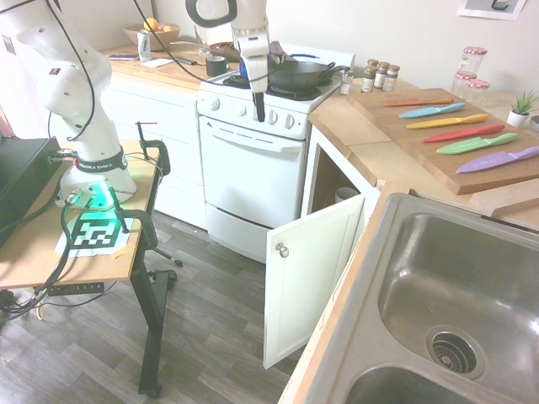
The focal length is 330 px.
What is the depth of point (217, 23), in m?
0.720
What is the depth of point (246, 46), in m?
0.727
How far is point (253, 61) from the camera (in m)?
0.740
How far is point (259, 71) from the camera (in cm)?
74.8
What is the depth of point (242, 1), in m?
0.704
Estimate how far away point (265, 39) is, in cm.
73.9
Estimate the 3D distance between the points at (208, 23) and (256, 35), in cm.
10.7
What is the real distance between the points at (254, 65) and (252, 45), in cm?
4.1
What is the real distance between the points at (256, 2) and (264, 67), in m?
0.131
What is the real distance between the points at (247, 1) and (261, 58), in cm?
11.6
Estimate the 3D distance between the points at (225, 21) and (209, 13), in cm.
3.7
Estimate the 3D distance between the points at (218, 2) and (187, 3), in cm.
6.8
